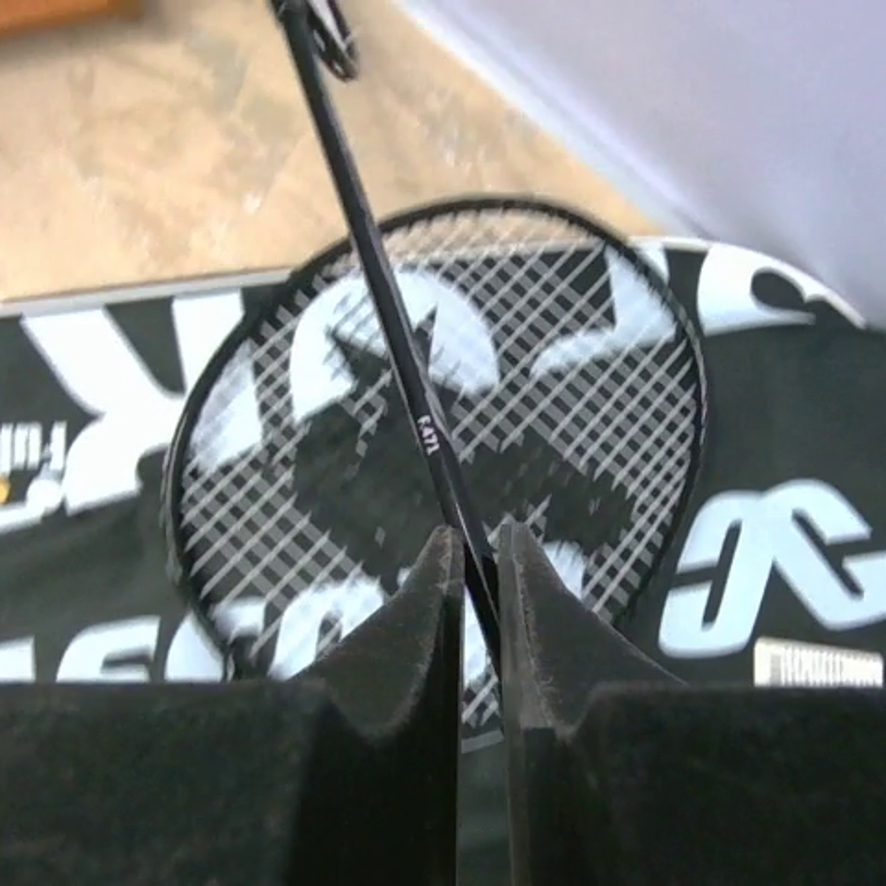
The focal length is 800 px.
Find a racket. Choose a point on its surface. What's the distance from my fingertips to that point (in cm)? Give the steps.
Where the fingertips would meet: at (482, 538), depth: about 15.0 cm
Racket: at (512, 377), depth: about 35.2 cm
Forward = object depth - fingertip depth = 35.2 - 15.0 = 20.2 cm
Right of the fingertips: about 1.1 cm
Down from the fingertips: about -5.0 cm
Distance = sqrt(forward^2 + right^2 + down^2) = sqrt(20.2^2 + 1.1^2 + (-5.0)^2) = 20.8 cm
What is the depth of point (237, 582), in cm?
31.9
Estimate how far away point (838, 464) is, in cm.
36.1
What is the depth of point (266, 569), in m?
0.32
